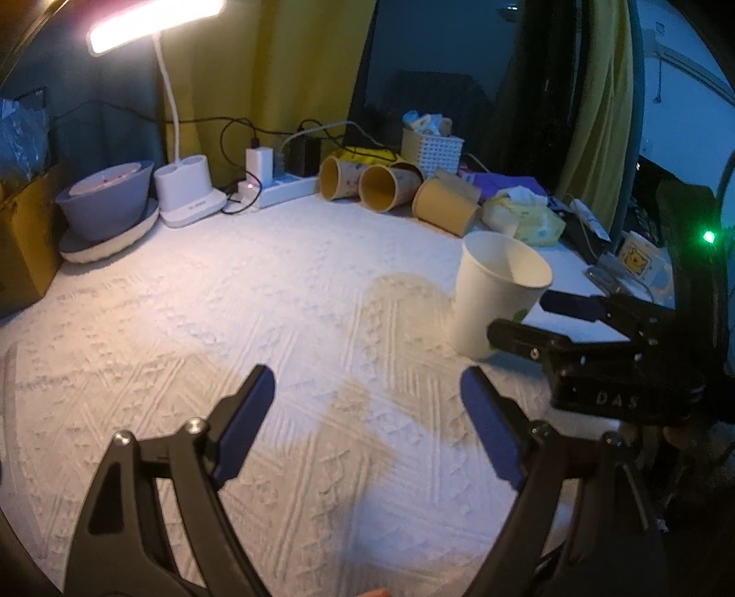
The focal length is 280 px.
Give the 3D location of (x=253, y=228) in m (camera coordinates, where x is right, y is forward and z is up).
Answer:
(-0.143, 0.332, 0.088)

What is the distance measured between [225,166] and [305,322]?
0.332m

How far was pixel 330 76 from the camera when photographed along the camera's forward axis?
363 millimetres

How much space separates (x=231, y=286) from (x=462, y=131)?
0.898 m

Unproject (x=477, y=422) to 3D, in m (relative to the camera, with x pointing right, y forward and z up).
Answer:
(0.044, 0.096, -0.049)

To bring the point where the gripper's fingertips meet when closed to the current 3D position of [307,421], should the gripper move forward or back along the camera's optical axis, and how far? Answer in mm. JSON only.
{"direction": "forward", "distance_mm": 25}

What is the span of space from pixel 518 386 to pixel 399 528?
0.139 m

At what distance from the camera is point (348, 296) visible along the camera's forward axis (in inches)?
9.91

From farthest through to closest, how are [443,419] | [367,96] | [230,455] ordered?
[367,96], [443,419], [230,455]

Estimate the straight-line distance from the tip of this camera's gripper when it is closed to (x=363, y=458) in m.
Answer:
0.058

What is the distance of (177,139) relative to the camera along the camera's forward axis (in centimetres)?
29.4

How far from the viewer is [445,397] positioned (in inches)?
7.06

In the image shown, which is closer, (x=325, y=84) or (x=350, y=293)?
(x=350, y=293)

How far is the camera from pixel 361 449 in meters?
0.147

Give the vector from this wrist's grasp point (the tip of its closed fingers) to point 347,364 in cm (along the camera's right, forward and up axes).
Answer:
(-1.2, 6.3, -1.2)

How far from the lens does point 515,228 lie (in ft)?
1.163

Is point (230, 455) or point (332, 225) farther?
point (332, 225)

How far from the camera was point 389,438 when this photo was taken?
15.3cm

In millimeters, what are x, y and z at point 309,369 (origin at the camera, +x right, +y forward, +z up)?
(-38, 187, -49)

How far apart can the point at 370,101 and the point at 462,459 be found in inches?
25.20

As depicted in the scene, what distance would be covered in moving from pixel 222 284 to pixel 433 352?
19.7cm

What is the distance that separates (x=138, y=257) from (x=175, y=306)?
12.4cm

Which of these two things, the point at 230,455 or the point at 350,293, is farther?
the point at 350,293

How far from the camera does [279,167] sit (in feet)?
1.382

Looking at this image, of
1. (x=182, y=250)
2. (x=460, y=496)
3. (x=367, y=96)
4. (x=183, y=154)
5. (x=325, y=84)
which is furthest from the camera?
(x=367, y=96)

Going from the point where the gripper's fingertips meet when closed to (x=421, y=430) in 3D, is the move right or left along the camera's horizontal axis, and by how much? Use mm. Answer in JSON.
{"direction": "right", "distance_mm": 35}

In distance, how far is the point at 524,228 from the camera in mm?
352
